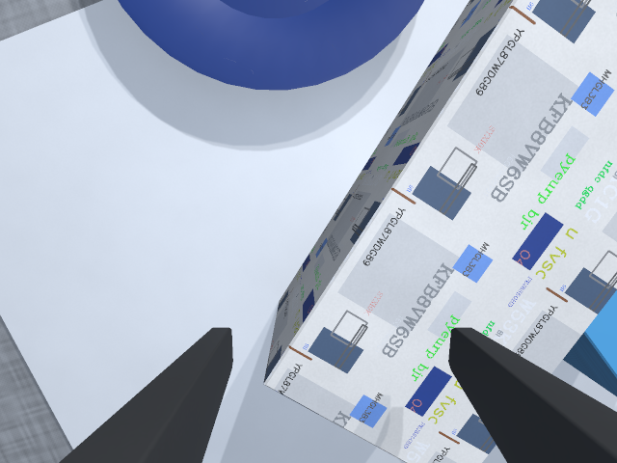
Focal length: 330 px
depth of the spot at <580, 206>
Measure in m. Answer in JSON.

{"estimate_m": 0.104}

I need the actual distance from the spot at <337, 308> to the box at <464, 231>, not the on-screen one. Measure in m. Answer in JSON.

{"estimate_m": 0.047}

how about the spot at <235, 218>, is it farther than 0.1 m from the camera
Answer in JSON.

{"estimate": true}

Depth difference? the spot at <223, 443> vs. the spot at <438, 339>. Measure in m. Answer in JSON.

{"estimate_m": 0.094}

Which is closer to the camera if you compare the spot at <337, 308> and the spot at <356, 108>? Answer in JSON.

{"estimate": "spot at <337, 308>"}

